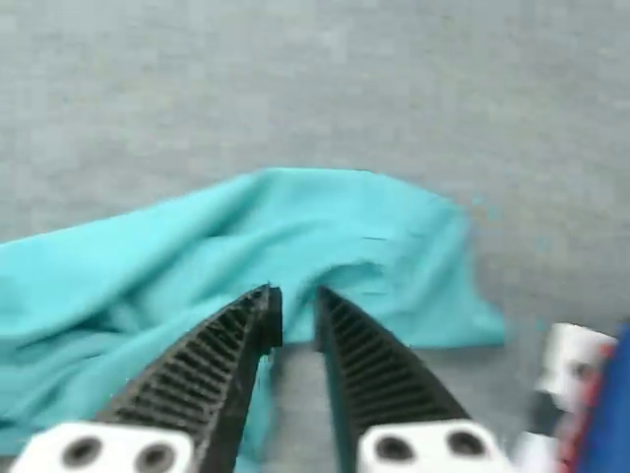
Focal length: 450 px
- the teal shirt at pixel (149,256) distance to camera: 227 mm
- camera depth of point (432,411): 84 mm
- estimated depth of point (230,330): 109 mm
- point (157,424) compared to point (576,137), nearer: point (157,424)
- Distance (point (55,100), the teal shirt at pixel (149,256)): 107 mm
- sensor-to-point (399,148) distance: 248 mm
- distance point (432,411) to point (157,424): 50 mm
- Euclidean distance point (399,148) to point (230,330): 170 mm
